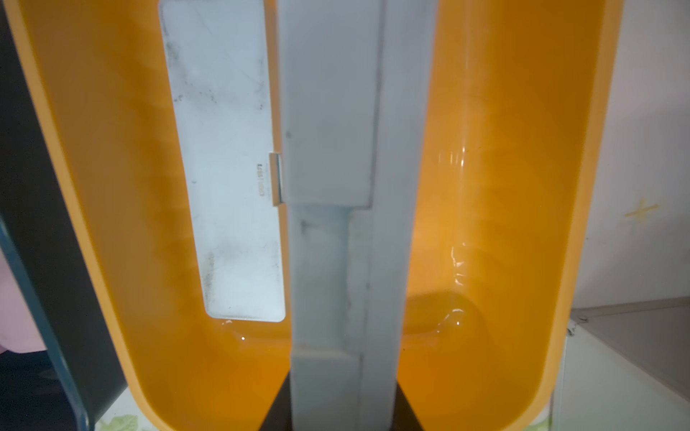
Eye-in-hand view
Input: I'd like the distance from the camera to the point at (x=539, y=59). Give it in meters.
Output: Depth: 0.117 meters.
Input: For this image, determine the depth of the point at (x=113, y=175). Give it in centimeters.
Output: Looks like 13.9 centimeters.
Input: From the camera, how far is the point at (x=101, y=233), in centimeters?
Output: Close to 13.3 centimeters.
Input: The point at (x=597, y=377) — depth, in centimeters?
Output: That's 16.6 centimeters.
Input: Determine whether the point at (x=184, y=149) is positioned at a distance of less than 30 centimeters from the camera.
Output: yes
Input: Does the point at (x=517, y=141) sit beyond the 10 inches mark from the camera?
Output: no
